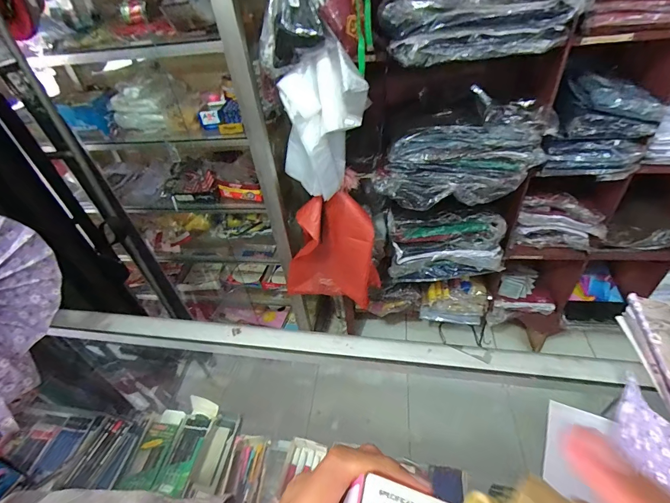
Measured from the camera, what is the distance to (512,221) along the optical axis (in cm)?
102.9

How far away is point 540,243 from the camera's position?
112.2cm

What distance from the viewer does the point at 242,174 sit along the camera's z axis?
43.41 inches

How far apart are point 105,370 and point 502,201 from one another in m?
1.107

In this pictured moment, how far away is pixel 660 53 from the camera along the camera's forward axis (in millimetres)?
867

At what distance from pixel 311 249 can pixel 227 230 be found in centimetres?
40.5

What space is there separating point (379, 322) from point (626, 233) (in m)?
1.011

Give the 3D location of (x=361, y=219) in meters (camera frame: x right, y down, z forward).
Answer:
(0.082, -0.097, 1.027)

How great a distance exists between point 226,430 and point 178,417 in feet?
0.263

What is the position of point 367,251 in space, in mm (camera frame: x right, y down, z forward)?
(99, 0, 1043)

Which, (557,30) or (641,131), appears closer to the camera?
(557,30)

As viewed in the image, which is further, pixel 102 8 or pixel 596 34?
pixel 102 8

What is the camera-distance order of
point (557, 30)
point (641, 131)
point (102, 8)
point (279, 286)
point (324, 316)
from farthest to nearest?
1. point (324, 316)
2. point (279, 286)
3. point (102, 8)
4. point (641, 131)
5. point (557, 30)

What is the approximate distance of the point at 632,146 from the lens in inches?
32.79

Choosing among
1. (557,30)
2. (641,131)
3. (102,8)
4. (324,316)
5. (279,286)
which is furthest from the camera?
(324,316)

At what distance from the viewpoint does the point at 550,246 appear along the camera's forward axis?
112.3 centimetres

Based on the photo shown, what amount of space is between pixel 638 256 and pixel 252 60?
4.301ft

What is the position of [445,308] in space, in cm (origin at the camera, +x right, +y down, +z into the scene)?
(44.3, 22.9, 135.7)

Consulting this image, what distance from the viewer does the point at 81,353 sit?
66.6cm

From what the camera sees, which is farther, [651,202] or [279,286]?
[279,286]

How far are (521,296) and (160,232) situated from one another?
1488 mm

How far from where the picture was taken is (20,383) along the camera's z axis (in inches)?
14.19

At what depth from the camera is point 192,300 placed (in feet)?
4.901
